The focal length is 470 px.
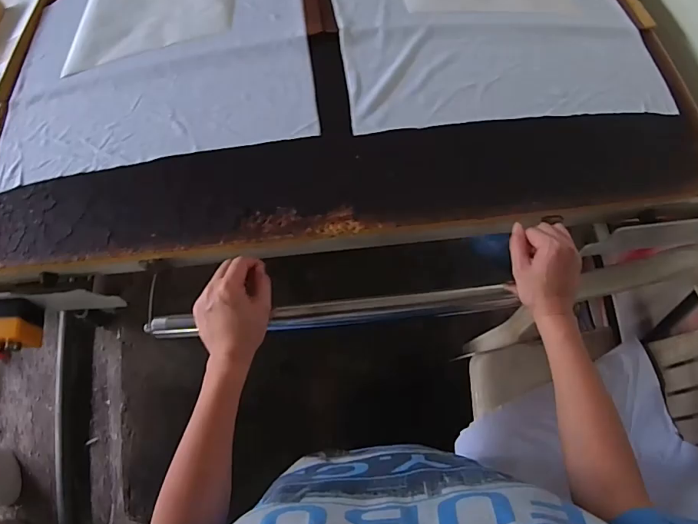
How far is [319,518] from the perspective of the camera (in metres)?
0.27

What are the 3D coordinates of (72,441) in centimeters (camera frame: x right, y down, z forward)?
(-91.6, 61.9, 131.2)

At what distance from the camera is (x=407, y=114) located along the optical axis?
0.61 meters

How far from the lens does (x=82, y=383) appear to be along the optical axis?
142.0 centimetres

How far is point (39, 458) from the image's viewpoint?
4.356 feet

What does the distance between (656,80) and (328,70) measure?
55.8 cm

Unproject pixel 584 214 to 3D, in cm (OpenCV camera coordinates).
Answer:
(32.9, -6.4, 59.9)

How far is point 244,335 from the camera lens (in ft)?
1.60

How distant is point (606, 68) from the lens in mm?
645

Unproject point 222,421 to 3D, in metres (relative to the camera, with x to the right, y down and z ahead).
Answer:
(-0.126, 0.162, 0.448)

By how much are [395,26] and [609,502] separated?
0.69 metres

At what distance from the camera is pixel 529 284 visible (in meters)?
0.50

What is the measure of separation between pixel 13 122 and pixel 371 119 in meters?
0.62

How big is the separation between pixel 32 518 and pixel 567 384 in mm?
1744

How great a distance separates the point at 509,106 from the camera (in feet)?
2.04

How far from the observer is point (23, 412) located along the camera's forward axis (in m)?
1.39

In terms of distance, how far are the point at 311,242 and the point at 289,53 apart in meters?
0.31
